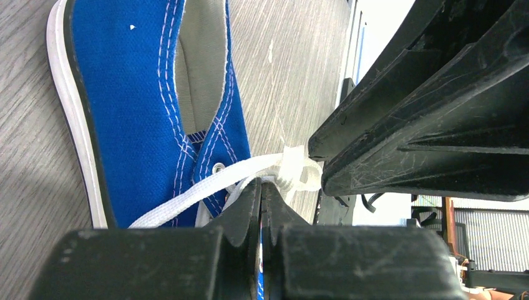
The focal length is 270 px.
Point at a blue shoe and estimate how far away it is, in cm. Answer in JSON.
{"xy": [140, 53], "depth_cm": 10.2}
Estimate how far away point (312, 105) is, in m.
0.340
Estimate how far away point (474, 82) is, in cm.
8.2
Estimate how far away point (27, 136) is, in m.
0.115
